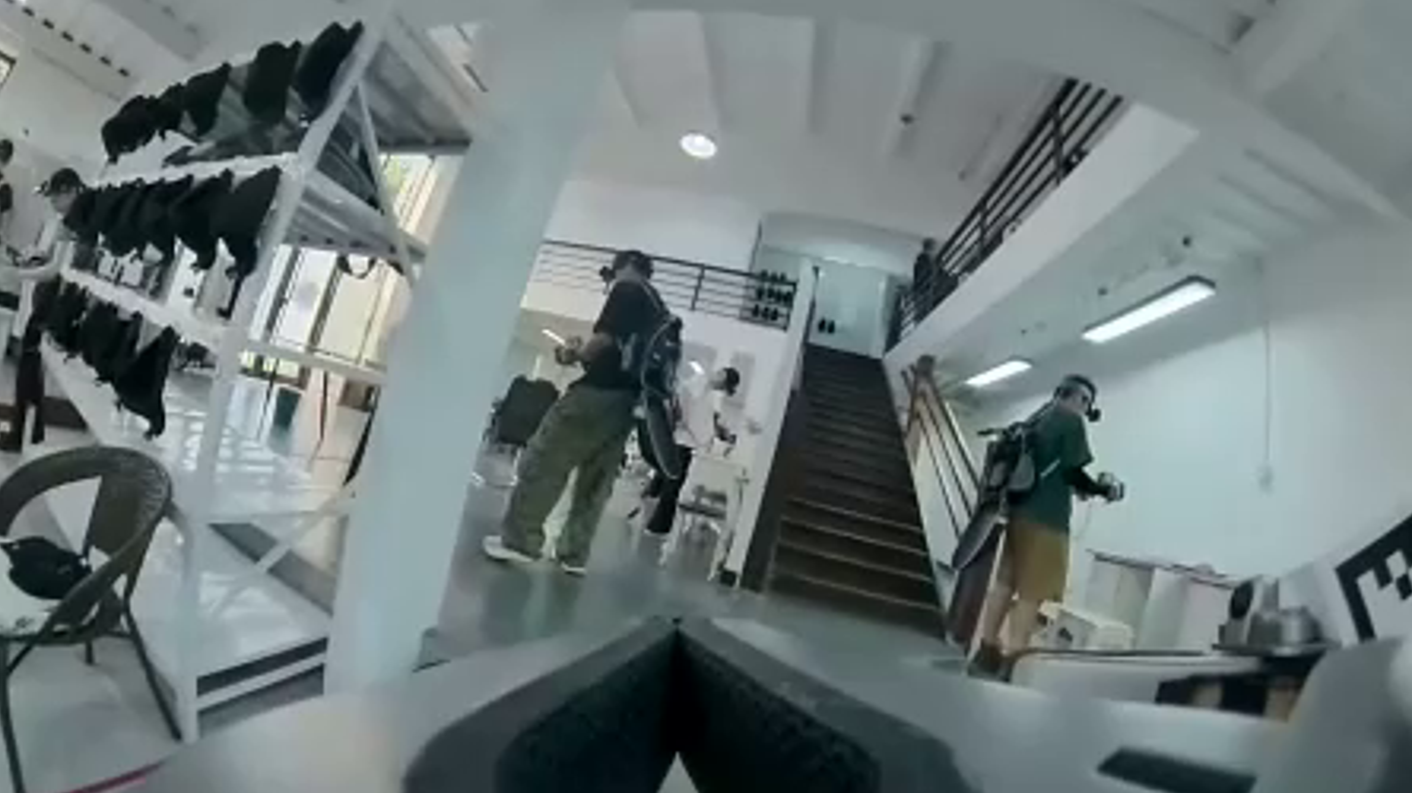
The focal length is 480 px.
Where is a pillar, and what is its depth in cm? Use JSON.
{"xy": [445, 379], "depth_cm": 121.5}
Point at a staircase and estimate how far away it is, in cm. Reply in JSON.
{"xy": [851, 486], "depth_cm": 387.6}
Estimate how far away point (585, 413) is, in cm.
225.2
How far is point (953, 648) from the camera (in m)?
2.321
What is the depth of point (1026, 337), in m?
3.907
